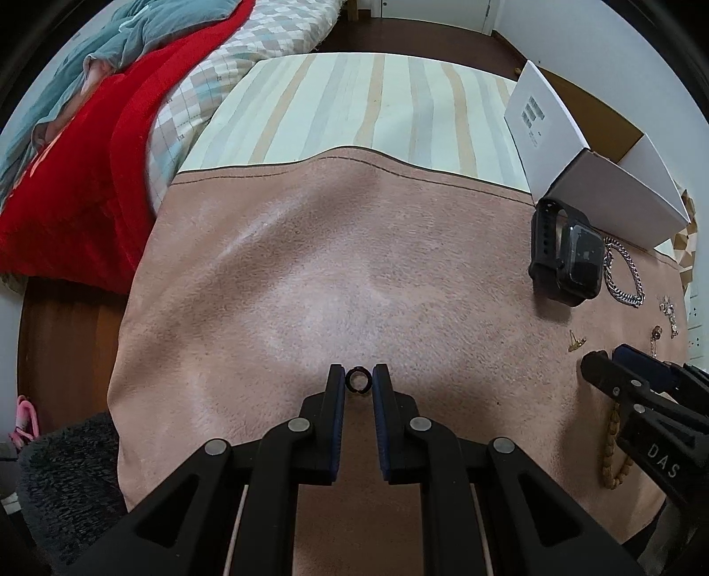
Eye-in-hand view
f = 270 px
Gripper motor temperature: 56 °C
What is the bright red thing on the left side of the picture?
It looks like a thick red blanket on the bed.

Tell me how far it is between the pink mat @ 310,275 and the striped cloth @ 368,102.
Around 16.8 cm.

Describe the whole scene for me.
A black two-fingered gripper reaches over a surface draped in a pinkish-brown cover, with a small ring at its fingertips. A watch, some jewellery and an open white box sit towards the right side. Behind them are a striped cloth, a bed with a red blanket and a dark floor.

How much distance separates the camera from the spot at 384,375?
Around 11.0 cm.

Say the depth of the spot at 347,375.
Around 12.9 cm.

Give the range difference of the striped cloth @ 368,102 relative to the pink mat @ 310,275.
Around 4.3 cm.

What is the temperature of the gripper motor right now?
56 °C

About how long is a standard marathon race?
About 42 kilometres

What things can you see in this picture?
There is a smartwatch, an open white box, a chain bracelet, a beaded bracelet, some small jewellery, a ring, a striped cloth, a pinkish-brown cover and a bed with a red blanket.

